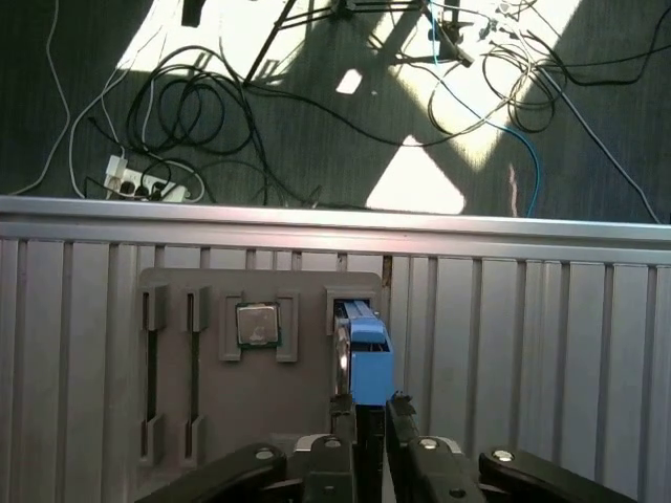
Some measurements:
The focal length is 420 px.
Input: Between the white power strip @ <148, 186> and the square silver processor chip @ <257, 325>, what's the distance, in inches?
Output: 38.9 inches
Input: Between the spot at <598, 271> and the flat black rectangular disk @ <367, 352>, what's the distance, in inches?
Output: 10.7 inches
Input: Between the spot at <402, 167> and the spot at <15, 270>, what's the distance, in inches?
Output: 38.9 inches
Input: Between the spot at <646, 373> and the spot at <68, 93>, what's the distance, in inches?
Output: 56.8 inches
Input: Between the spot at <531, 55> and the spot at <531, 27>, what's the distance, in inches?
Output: 3.1 inches
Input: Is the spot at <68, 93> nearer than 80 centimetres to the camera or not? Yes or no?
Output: No
